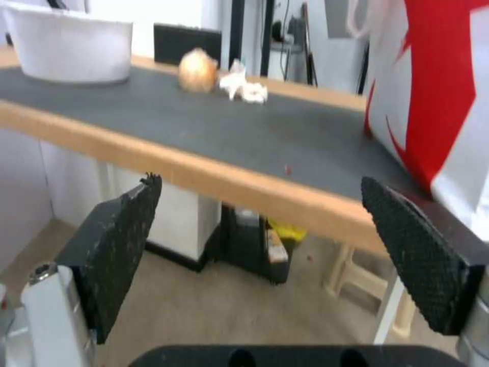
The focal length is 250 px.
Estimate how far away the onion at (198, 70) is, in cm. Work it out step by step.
Physical size: about 8.5 cm
Edges: (178, 70), (216, 70)
Size in pixels = 216 - 178 = 38 px
Depth = focal length * physical size / size in pixels = 250 * 8.5 / 38 = 55.9 cm
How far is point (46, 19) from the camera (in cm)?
41.5
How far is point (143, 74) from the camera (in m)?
0.645
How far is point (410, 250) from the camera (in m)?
0.092
